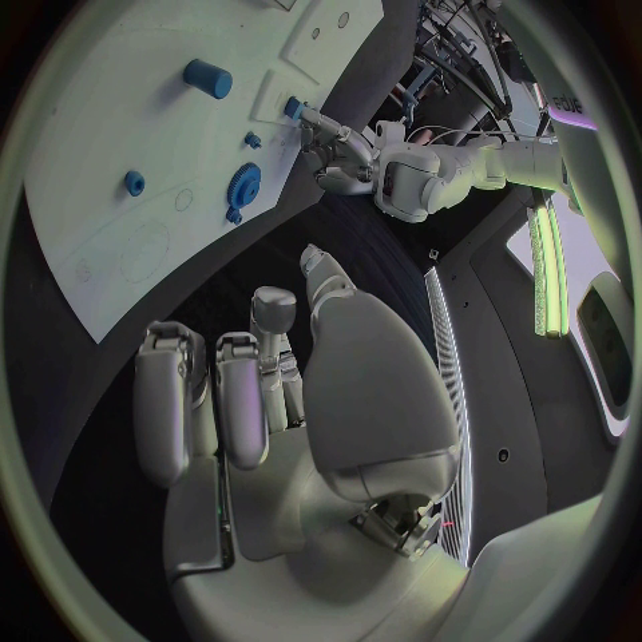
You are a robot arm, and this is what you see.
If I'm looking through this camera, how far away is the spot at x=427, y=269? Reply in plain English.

About 3191 millimeters.

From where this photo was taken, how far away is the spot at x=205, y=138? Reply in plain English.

The spot at x=205, y=138 sits about 121 millimeters away.

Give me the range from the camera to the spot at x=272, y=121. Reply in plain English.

About 174 millimeters from the camera.

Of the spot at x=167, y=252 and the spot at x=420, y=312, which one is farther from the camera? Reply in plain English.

The spot at x=420, y=312 is further away.

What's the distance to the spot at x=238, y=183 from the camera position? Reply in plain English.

The depth is 205 millimeters.

